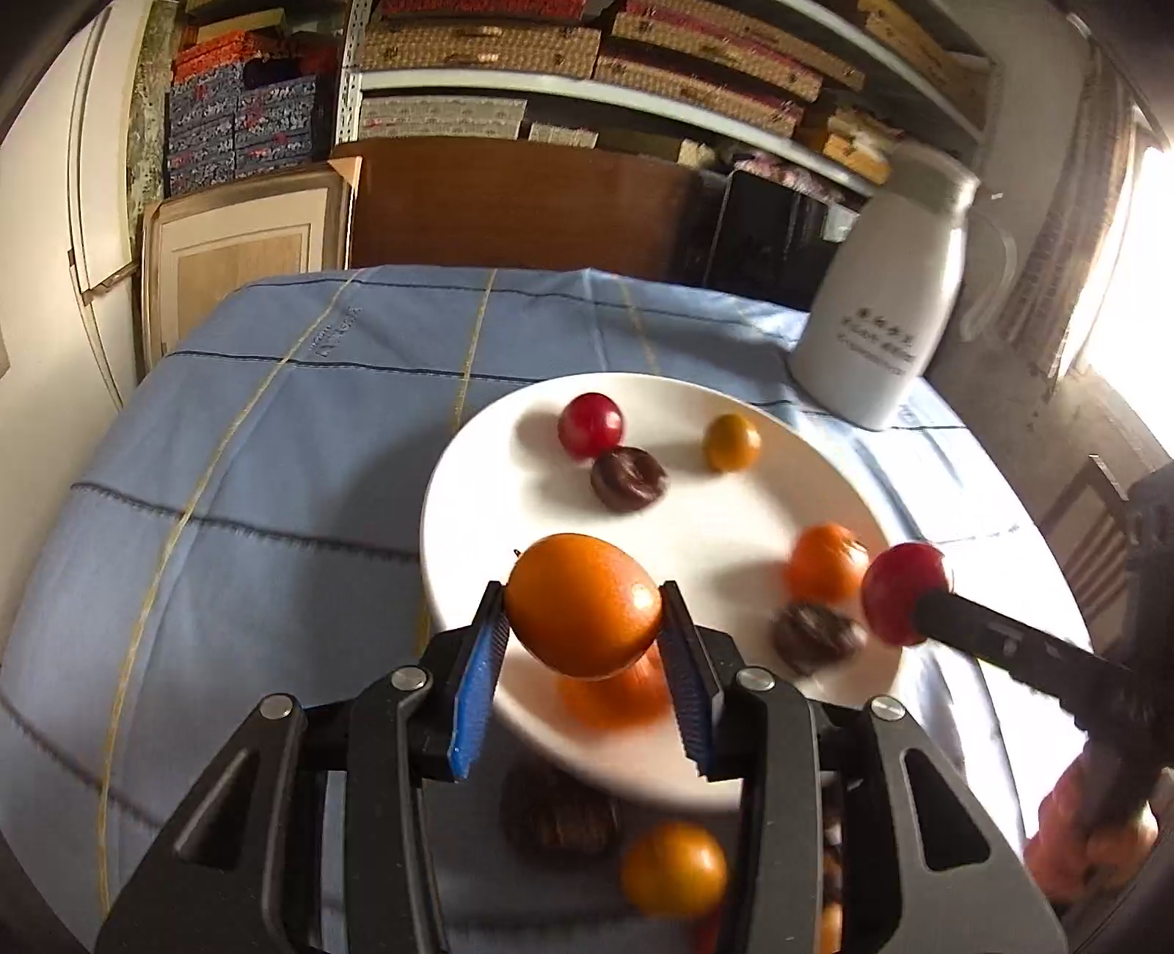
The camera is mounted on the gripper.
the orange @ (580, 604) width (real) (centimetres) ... 4
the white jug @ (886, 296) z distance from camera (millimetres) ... 317
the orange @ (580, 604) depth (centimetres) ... 10
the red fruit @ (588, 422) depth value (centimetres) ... 25
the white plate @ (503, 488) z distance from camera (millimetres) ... 232
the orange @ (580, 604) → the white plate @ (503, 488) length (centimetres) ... 14
